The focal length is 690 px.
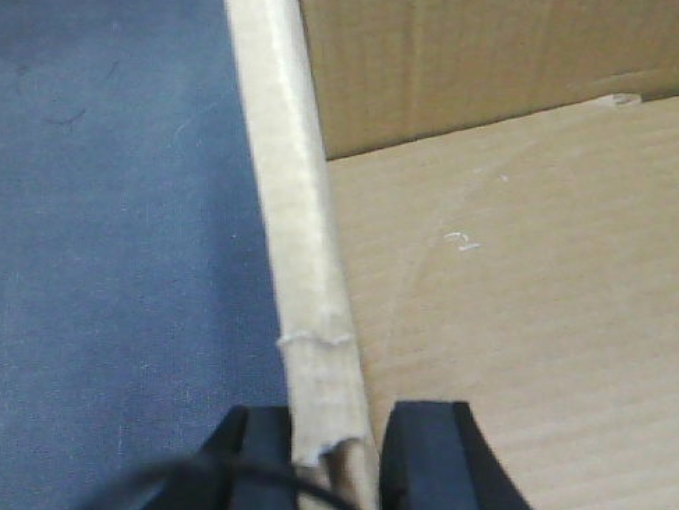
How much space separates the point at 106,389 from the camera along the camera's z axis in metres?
0.527

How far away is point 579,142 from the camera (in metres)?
0.332

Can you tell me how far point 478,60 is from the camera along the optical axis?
0.956 ft

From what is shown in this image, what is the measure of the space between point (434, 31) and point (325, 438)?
21.4 cm

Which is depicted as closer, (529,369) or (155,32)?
(529,369)

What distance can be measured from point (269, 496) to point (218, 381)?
17.84 inches

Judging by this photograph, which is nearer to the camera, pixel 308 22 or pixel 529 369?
pixel 308 22

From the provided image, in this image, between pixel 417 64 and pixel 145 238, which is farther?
pixel 145 238

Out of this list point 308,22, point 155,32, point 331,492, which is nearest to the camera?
point 331,492

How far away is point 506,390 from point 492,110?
132 millimetres

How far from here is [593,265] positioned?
30.6cm

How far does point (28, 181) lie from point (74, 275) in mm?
133

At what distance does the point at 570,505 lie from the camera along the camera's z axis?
258 mm

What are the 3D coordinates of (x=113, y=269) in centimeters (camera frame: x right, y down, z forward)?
(-19.5, 1.3, 59.4)

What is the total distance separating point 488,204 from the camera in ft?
1.050

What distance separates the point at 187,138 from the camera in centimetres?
68.2

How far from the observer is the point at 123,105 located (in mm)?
716

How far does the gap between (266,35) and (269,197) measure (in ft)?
0.096

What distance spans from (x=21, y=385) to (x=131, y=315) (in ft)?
0.313

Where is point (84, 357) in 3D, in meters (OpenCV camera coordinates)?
(-0.201, 0.081, 0.545)

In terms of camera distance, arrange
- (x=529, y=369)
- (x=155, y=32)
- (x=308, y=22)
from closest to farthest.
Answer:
(x=308, y=22), (x=529, y=369), (x=155, y=32)

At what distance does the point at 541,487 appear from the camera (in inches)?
10.28

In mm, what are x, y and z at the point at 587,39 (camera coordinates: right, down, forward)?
(106, -92, 295)
